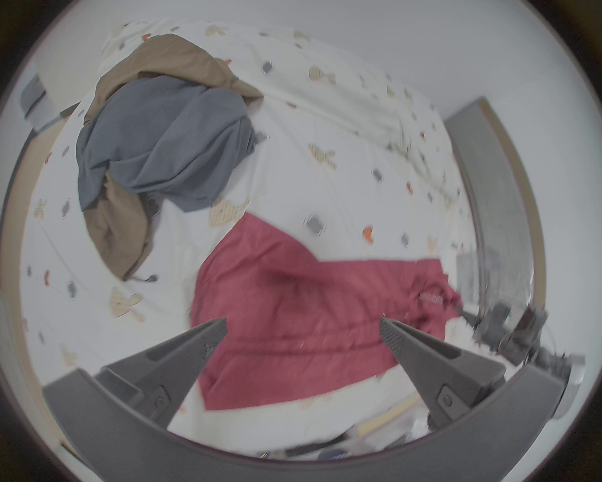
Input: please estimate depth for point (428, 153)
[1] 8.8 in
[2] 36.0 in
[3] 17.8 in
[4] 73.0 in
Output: [3]
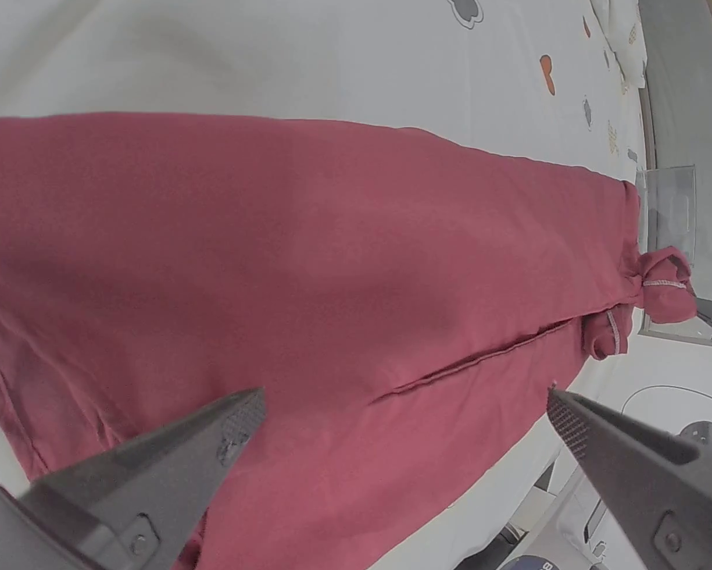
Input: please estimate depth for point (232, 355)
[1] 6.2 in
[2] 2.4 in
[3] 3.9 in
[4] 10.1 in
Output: [3]
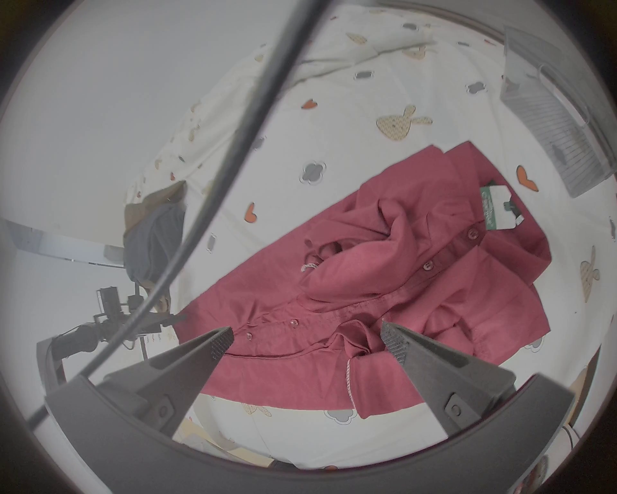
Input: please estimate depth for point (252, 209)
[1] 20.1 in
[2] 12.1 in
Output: [2]
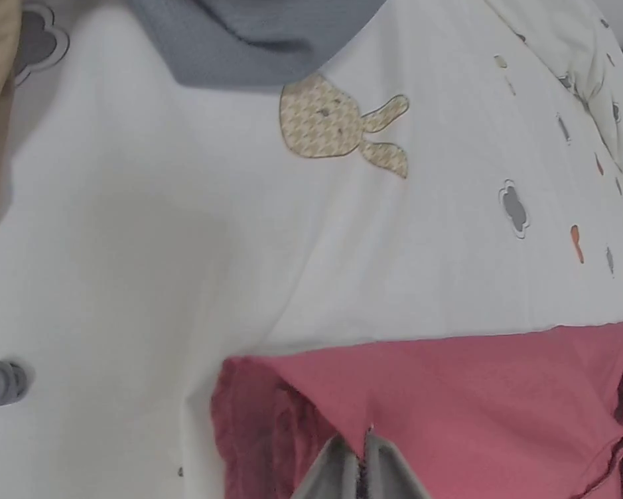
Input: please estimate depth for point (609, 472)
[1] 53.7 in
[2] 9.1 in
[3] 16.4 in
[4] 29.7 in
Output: [2]
